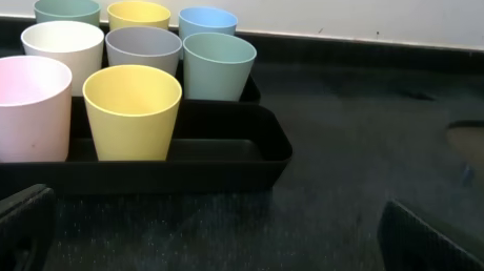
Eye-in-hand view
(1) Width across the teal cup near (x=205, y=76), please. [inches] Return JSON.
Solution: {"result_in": 2.6}
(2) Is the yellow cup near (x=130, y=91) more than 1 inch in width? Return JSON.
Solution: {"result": true}
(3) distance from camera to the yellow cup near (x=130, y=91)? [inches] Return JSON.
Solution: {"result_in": 11.7}
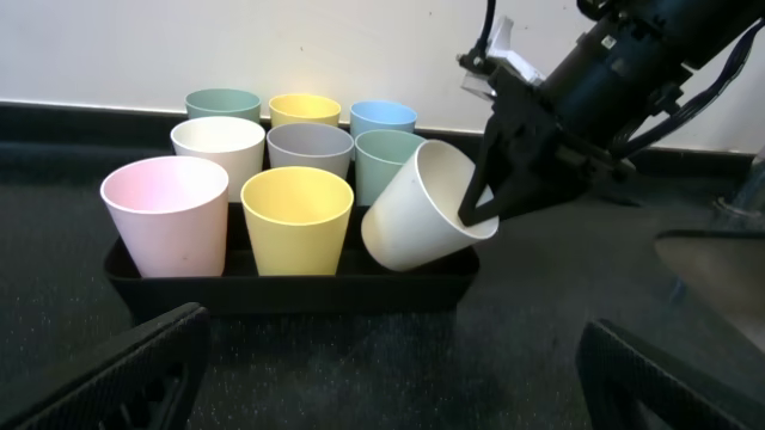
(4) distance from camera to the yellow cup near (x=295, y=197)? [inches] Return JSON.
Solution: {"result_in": 11.7}
